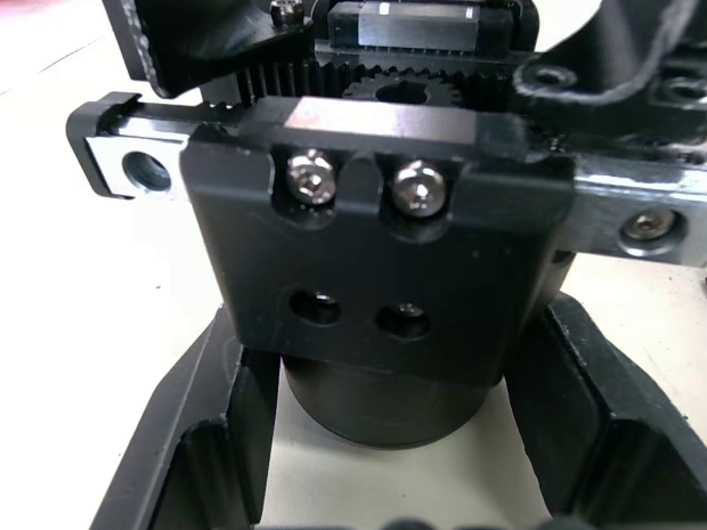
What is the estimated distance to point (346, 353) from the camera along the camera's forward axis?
0.061 m

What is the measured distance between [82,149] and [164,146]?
0.042ft

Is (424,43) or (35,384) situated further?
(35,384)

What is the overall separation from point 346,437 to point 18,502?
2.41 inches

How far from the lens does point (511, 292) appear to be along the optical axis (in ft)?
0.173

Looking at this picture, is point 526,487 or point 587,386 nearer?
point 587,386

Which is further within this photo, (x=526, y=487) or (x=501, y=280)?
(x=526, y=487)

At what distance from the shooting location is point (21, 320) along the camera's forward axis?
111 mm

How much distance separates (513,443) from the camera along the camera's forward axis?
89 millimetres

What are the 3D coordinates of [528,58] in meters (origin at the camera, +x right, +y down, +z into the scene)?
(0.025, -0.030, 0.064)

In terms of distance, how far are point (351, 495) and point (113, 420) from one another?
52 millimetres

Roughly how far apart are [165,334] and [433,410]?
6.6cm

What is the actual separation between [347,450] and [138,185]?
62 millimetres

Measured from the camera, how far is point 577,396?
2.46 inches

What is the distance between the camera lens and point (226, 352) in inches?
2.70

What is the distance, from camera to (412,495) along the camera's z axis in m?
0.083

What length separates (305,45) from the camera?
64 mm

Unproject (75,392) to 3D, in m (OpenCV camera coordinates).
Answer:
(-0.061, 0.028, 0.097)

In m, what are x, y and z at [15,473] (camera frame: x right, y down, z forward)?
(-0.065, 0.040, 0.085)

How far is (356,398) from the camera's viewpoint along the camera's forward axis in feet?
0.247

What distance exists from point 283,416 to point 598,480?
58 millimetres
